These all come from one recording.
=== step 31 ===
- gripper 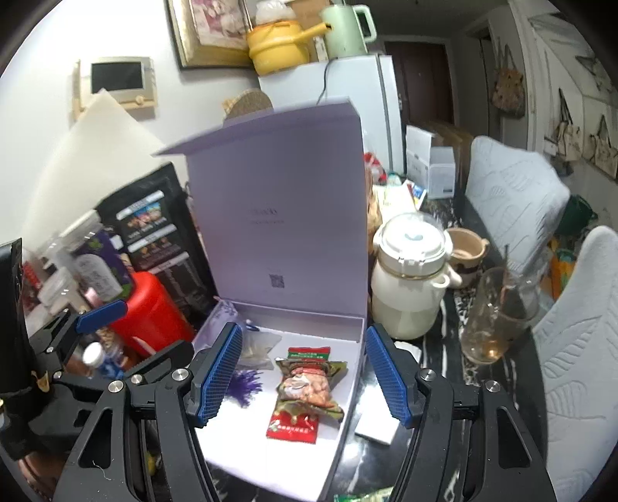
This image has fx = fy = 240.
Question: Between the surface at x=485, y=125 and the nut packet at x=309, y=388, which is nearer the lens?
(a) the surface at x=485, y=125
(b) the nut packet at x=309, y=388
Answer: (b)

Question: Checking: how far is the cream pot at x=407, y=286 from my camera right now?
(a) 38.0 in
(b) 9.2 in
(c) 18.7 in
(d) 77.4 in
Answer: (b)

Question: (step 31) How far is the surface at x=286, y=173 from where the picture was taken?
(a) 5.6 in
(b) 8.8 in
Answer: (b)

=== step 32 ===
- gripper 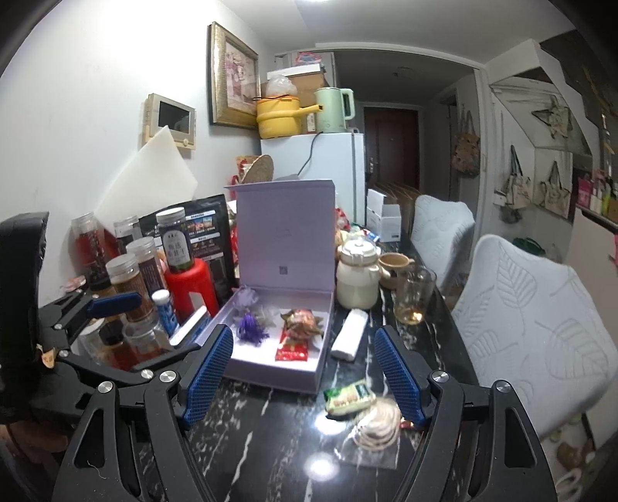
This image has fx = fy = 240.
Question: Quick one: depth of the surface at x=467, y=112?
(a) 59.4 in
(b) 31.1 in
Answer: (a)

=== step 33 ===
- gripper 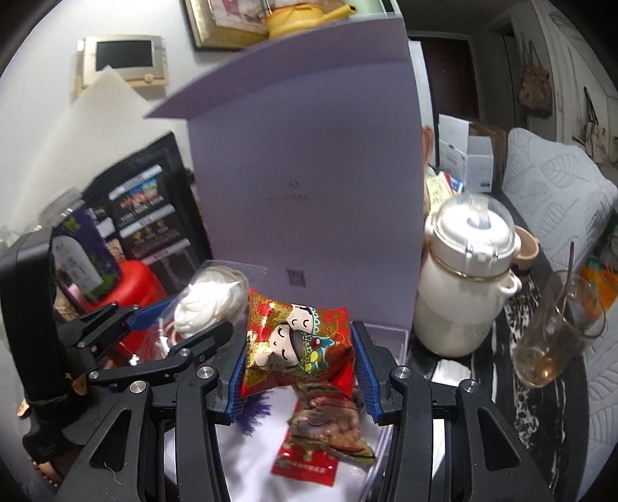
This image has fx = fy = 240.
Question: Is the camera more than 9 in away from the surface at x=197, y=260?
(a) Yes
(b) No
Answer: (a)

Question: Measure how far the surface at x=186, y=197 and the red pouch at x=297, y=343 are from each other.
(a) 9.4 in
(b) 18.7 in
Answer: (a)

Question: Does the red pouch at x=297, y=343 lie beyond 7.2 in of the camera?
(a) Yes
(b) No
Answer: (b)

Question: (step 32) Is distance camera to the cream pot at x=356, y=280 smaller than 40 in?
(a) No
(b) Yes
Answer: (b)

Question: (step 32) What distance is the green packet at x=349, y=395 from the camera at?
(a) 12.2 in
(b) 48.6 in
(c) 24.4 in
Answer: (a)

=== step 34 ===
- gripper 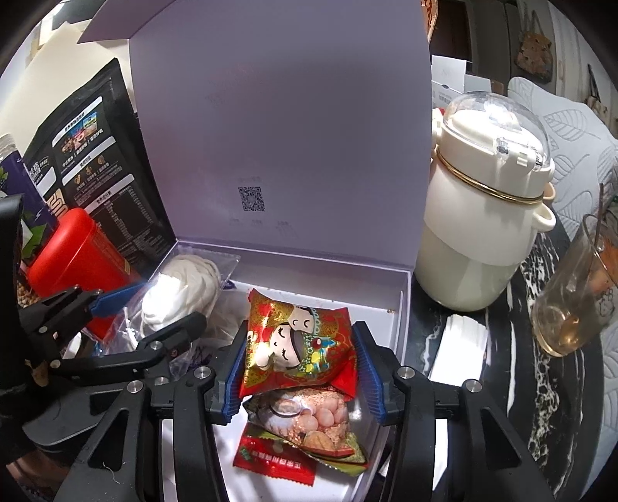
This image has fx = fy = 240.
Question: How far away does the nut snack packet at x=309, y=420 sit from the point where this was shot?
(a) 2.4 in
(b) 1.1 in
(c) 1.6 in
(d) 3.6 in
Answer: (d)

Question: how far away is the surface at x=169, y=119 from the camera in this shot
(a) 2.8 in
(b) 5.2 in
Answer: (b)

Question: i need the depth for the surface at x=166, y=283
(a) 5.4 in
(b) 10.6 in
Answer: (a)

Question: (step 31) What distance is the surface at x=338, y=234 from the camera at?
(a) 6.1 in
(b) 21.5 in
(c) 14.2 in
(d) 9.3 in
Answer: (d)

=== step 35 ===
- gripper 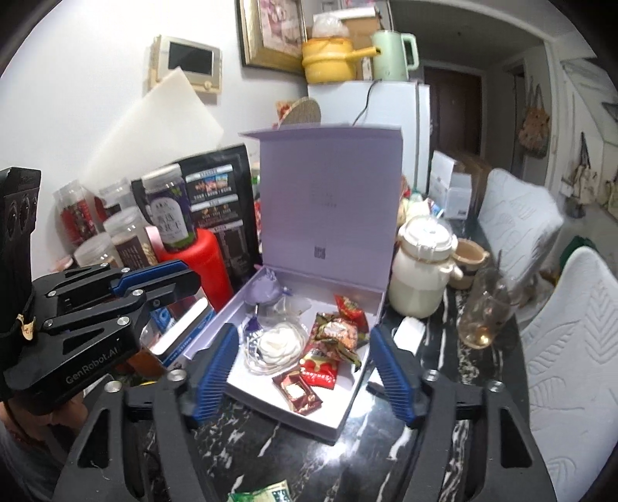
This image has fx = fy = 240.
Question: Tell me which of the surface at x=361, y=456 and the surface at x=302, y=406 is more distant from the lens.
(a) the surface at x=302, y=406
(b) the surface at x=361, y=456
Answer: (a)

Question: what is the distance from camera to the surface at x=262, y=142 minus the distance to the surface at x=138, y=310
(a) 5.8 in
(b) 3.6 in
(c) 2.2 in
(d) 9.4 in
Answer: (d)

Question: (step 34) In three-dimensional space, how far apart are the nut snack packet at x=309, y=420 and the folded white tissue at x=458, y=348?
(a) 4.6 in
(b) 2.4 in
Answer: (a)

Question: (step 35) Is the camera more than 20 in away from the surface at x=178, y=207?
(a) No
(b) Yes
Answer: (a)

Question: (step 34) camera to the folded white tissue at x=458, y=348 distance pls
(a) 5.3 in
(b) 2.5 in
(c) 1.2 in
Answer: (a)

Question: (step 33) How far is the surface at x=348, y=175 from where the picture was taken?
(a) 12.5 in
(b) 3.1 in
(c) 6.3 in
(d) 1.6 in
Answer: (c)

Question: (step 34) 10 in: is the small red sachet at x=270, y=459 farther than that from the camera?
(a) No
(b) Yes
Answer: (a)

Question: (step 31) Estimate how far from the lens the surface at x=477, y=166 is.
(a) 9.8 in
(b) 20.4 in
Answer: (b)

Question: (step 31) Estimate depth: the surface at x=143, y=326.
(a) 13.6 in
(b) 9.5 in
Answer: (b)

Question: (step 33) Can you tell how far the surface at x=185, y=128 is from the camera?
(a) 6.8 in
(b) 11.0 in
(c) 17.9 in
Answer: (c)

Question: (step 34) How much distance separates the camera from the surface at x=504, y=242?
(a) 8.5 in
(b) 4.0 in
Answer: (b)

